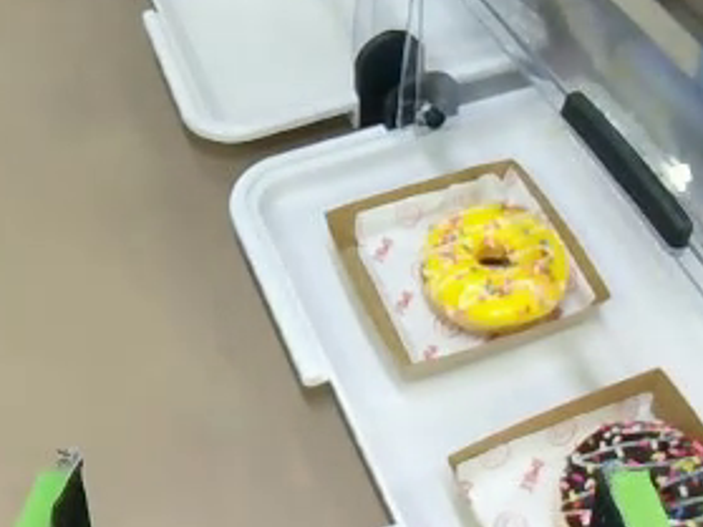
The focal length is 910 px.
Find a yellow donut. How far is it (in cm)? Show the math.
Pixel: (492, 260)
Edge pixels: (422, 269), (568, 269)
Size in pixels = 568 - 422 = 146 px
True size ~ 9.2 cm
Distance = focal length * true size / size in pixels = 910 * 9.2 / 146 = 57.3 cm
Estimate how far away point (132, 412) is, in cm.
54.0
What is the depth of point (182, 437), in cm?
52.6
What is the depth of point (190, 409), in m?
0.54
